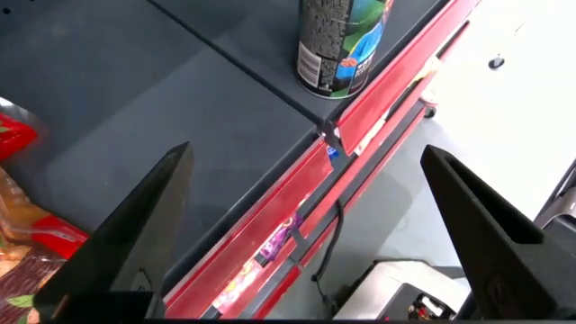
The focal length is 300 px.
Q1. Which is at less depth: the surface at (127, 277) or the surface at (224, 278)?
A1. Looks like the surface at (127, 277).

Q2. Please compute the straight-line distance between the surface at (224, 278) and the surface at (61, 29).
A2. That's roughly 28.7 cm.

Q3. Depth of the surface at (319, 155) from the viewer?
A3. 25.3 cm, roughly.

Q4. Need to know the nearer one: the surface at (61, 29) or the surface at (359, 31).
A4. It looks like the surface at (359, 31) is nearer.

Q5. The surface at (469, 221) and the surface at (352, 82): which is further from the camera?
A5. The surface at (352, 82) sits farther back.

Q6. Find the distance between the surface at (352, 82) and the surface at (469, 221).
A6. Somewhere around 17.7 cm.

